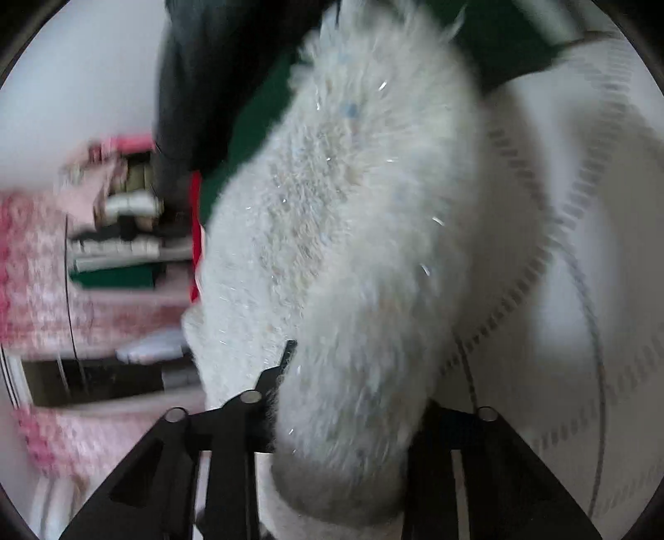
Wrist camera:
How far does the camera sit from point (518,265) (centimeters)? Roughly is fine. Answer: Roughly 8 cm.
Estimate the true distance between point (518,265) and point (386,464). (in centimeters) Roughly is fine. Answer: Roughly 8 cm.
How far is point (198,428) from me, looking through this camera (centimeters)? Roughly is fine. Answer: Roughly 6 cm.
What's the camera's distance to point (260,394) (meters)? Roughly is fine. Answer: Roughly 0.08 m.
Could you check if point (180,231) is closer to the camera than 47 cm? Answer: No.
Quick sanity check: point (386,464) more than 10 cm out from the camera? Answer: No.
